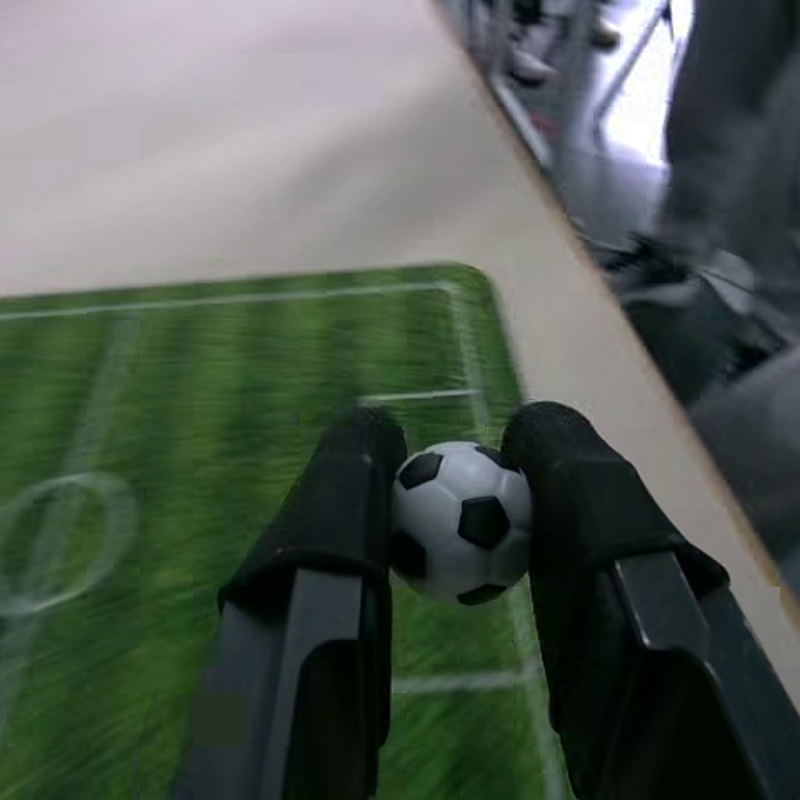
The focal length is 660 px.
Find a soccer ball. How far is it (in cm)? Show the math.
Position in the image: (455, 517)
Edge pixels: (462, 442), (462, 602)
Size in the image = 602 - 442 = 160 px
True size ≈ 2.1 cm
Depth = focal length × true size / size in the image = 660 × 2.1 / 160 = 8.7 cm
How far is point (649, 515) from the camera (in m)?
0.07
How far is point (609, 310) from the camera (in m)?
0.21
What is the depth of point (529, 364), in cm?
19.2
